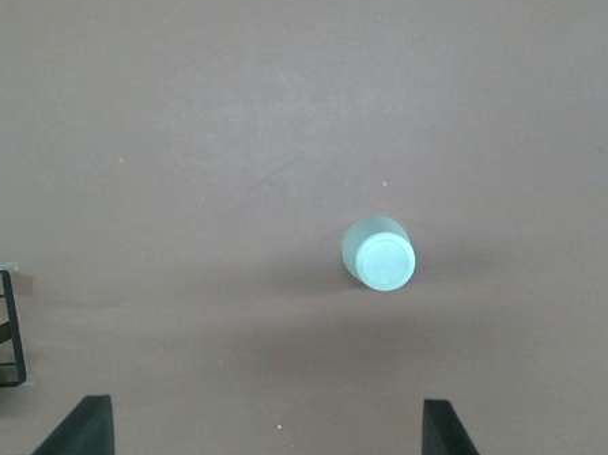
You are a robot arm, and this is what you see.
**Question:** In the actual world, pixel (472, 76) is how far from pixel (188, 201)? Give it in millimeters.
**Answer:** around 334 mm

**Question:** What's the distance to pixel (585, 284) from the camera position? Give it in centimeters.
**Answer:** around 57.4 cm

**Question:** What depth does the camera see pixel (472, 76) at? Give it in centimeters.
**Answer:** around 55.5 cm

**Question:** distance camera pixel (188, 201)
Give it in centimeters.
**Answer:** around 57.6 cm

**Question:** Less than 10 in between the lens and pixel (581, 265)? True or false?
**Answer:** false

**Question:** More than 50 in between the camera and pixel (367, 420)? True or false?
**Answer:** false

